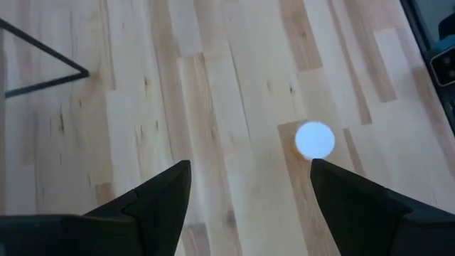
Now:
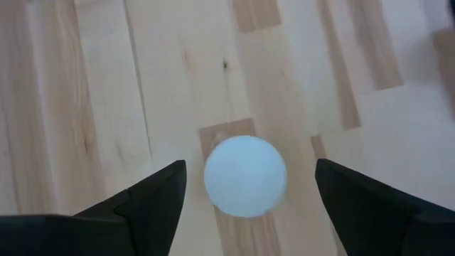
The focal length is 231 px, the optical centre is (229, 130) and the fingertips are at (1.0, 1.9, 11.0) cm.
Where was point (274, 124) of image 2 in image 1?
[321, 122]
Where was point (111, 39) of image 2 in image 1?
[225, 76]
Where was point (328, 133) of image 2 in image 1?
[353, 127]
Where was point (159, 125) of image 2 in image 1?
[254, 124]
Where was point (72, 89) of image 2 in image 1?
[203, 103]
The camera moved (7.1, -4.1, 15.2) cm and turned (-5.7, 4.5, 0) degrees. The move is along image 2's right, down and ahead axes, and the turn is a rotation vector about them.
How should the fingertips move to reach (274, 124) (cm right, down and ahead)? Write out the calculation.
Same point in image 1: (321, 122)
Lens distortion: small
Without the rotation = (321, 122) rotated by (5.7, -4.5, 0) degrees = (301, 99)
Parallax in x = 301 - 274 = 27 px
Pixels from centre = 301 - 229 = 72 px
Depth = (focal length * move right - pixels from centre * move ahead) / parallax = (231 * 7.1 - 72 * 15.2) / 27 = (1640.1 - 1094.4) / 27 = 545.7 / 27 = 20.2 cm
Right of the camera = (x - centre x) * depth / focal length = (274 - 229) * 20.2 / 231 = 3.9 cm
Down from the camera = (y - centre y) * depth / focal length = (124 - 130) * 20.2 / 231 = -0.5 cm
From the fingertips = (right, down, depth) - fingertips = (3.9, -0.5, 20.2) - (1.0, 1.9, 11.0) = (2.9, -2.4, 9.2) cm
Would closing now pinch that exact spot? no
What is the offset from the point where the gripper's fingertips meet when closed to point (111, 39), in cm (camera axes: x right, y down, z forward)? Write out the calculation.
Same point in image 1: (225, 76)
Lens distortion: small
Without the rotation = (225, 76) rotated by (5.7, -4.5, 0) degrees = (206, 51)
Parallax in x = 206 - 111 = 95 px
Pixels from centre = 206 - 229 = -23 px
Depth = (focal length * move right - pixels from centre * move ahead) / parallax = (231 * 7.1 - (-23) * 15.2) / 95 = (1640.1 - (-349.6)) / 95 = 1989.7 / 95 = 20.9 cm
Right of the camera ≈ -10.9 cm
Down from the camera ≈ -8.4 cm
From the fingertips = (right, down, depth) - fingertips = (-10.9, -8.4, 20.9) - (1.0, 1.9, 11.0) = (-11.9, -10.3, 9.9) cm
Would closing now pinch that exact spot? no
